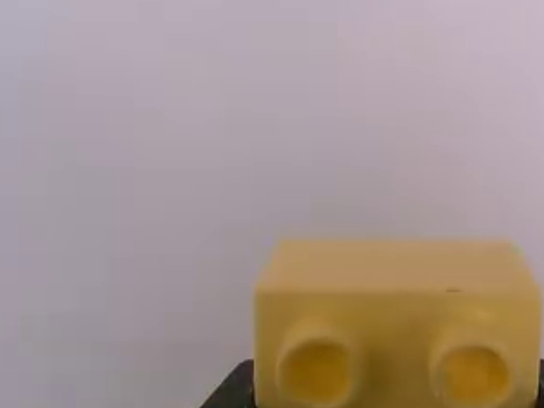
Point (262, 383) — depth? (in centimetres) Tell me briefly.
Point (262, 383) appears at a camera distance of 8 centimetres.
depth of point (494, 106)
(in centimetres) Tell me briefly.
Point (494, 106) has a depth from the camera of 18 centimetres.
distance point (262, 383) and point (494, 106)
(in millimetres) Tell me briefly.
Point (262, 383) and point (494, 106) are 118 millimetres apart.
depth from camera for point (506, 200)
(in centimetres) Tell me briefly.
Seen from the camera, point (506, 200) lies at a depth of 18 centimetres.
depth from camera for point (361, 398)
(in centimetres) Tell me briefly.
Measured from the camera, point (361, 398) is 8 centimetres away.
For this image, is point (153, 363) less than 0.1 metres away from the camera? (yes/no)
no
